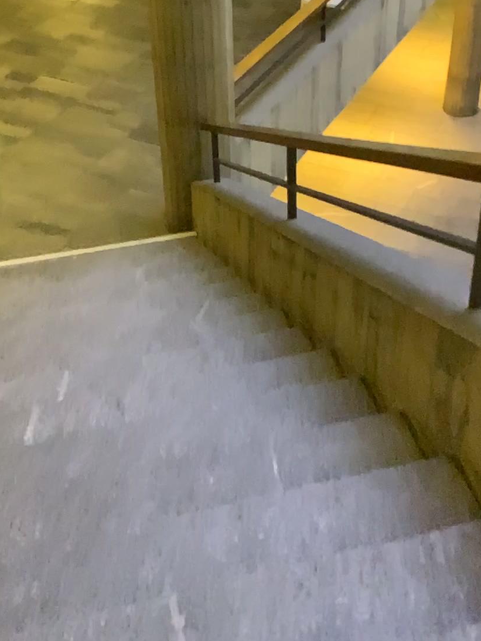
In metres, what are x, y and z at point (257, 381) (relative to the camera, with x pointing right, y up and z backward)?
(0.06, -0.22, -3.41)

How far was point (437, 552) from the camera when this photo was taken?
7.04 feet

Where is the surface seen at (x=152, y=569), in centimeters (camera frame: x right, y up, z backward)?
(-21, -58, -224)

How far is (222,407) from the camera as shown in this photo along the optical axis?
10.5ft

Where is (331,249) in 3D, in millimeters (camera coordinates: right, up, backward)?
(334, 259, -3378)

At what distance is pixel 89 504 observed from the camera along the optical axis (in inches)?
103

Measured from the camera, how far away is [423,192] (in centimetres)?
272

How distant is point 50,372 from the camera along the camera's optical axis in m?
3.82

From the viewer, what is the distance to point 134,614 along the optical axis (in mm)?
2066

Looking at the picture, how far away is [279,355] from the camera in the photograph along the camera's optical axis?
3.68 m

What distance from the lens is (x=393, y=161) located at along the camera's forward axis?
255cm

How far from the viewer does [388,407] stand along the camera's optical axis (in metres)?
2.97
